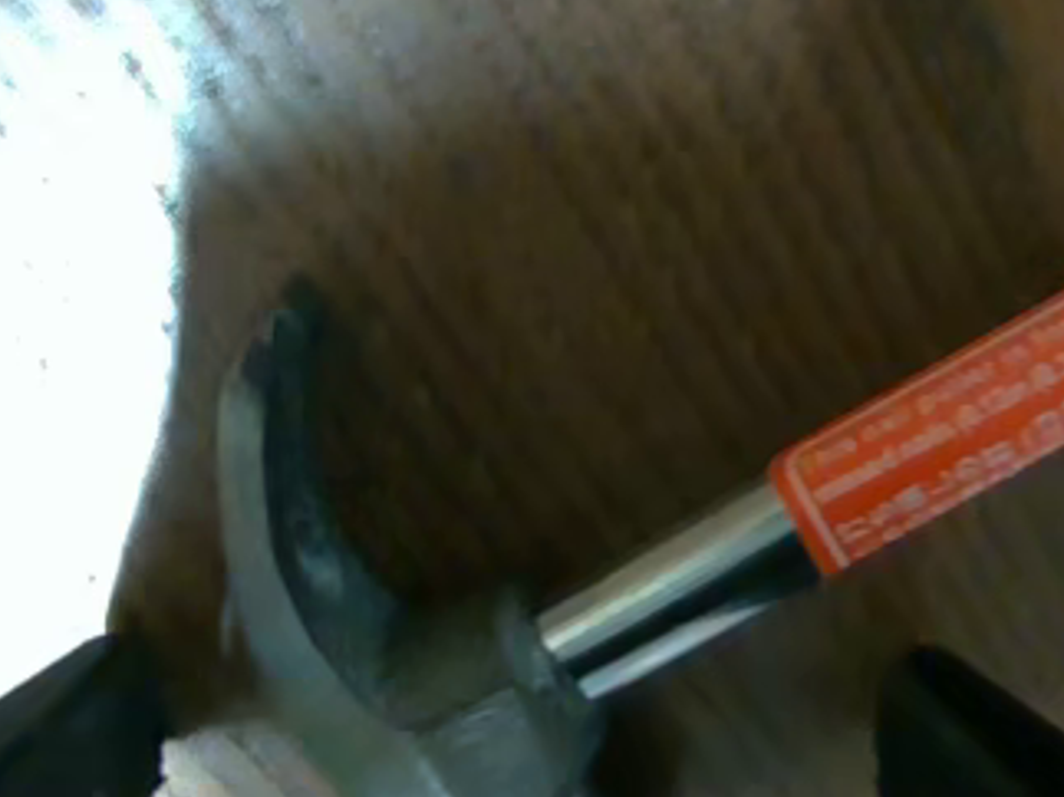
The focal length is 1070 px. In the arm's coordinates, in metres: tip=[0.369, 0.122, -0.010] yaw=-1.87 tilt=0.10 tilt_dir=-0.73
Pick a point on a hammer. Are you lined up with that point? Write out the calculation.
Hammer: pixel (429, 699)
Spot straight below the gripper: (510, 701)
Error right in the image ≈ -0.007 m
Error up in the image ≈ 0.012 m
Image right, in the arm's axes = (cos(yaw), sin(yaw)) = (cos(-1.87), sin(-1.87)) = (-0.295, -0.956)
Image up, in the arm's axes = (-sin(yaw), cos(yaw)) = (0.956, -0.295)
Move = error right × image right + error up × image up = -0.007 × (-0.295, -0.956) + 0.012 × (0.956, -0.295) = (0.014, 0.003) m
Goal = tip + move = (0.369, 0.122) + (0.014, 0.003) = (0.383, 0.125) m
Distance to move = √(0.014² + 0.003²) = 0.014 m
Lined up (within 0.02 m)? 0.014 < 0.02, so yes
